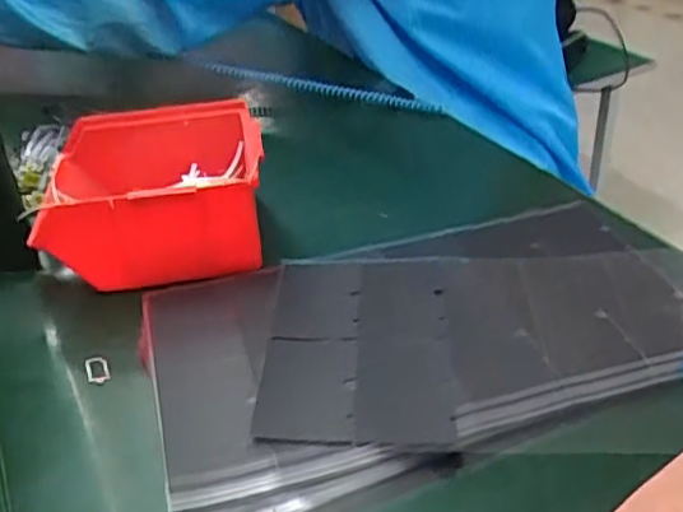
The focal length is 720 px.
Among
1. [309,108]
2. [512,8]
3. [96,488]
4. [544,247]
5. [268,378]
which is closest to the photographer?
[96,488]

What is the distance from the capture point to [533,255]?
0.410m

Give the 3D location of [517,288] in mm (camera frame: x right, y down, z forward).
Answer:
(94, 17, 385)

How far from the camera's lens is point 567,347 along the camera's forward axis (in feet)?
1.139

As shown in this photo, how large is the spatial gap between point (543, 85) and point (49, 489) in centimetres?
63.9

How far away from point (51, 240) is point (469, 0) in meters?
0.480

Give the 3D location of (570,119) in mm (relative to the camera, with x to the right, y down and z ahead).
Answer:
(252, -151, 798)

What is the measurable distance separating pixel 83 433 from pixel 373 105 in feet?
1.271

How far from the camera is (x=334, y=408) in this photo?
326 mm

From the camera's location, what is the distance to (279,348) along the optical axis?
36.3 centimetres

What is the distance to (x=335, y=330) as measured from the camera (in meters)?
0.371

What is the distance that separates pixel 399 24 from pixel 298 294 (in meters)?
0.379

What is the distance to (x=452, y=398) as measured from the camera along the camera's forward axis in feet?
1.073

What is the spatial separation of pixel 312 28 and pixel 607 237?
442 millimetres

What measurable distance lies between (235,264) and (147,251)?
5.2 cm

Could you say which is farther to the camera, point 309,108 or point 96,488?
point 309,108

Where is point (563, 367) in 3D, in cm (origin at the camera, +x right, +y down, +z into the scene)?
(10.3, 5.2, 33.6)

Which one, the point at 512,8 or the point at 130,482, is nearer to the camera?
the point at 130,482

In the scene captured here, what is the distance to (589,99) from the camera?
120.7 cm

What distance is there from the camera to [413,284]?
397 millimetres

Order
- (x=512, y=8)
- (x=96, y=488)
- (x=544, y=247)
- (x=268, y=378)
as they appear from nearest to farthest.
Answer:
(x=96, y=488) < (x=268, y=378) < (x=544, y=247) < (x=512, y=8)

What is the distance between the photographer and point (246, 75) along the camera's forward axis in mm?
684

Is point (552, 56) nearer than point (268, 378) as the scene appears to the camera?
No
